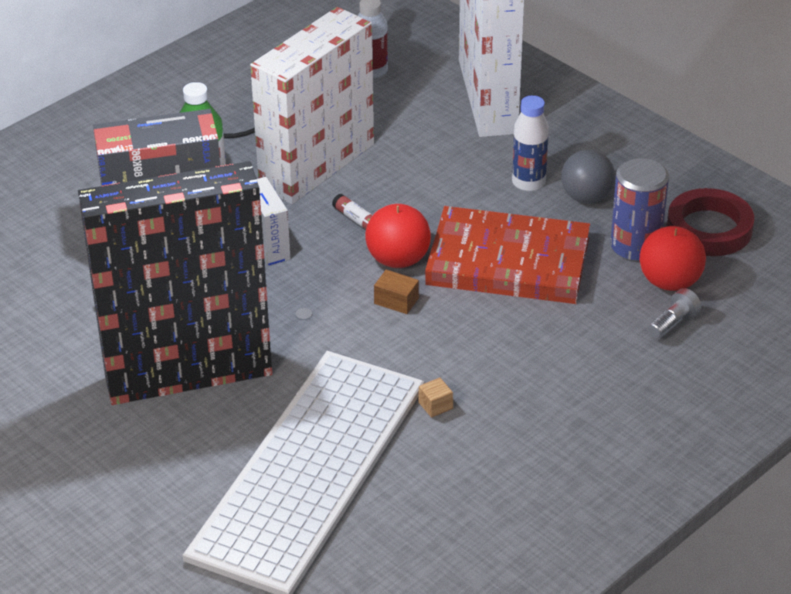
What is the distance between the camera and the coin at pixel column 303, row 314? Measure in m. 2.43 m.
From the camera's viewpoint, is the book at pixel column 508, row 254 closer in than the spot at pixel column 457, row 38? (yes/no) Yes.
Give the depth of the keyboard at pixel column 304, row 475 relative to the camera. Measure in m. 2.20 m.
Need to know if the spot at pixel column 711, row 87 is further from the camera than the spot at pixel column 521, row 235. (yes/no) Yes.
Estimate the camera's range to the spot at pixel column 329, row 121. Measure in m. 2.58 m.
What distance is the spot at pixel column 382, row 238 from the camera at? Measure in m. 2.45 m.
